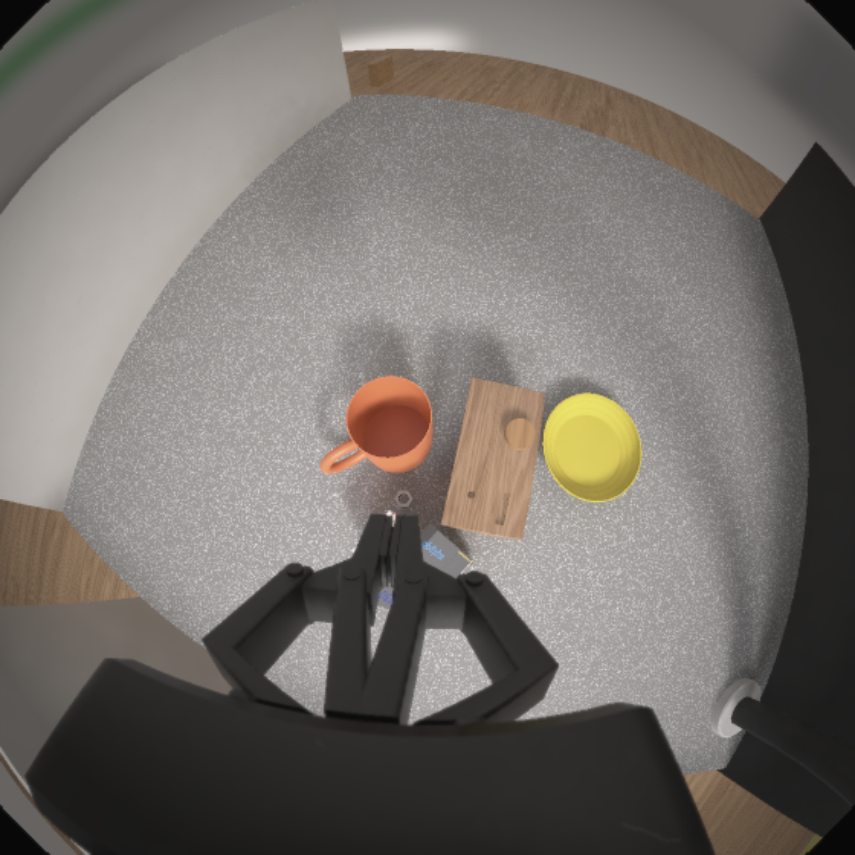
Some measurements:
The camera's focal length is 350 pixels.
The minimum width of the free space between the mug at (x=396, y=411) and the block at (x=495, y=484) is 0.026 m.
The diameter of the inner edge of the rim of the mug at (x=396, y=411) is 0.073 m.
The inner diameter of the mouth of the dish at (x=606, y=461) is 0.116 m.
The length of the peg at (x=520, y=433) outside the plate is 0.008 m.
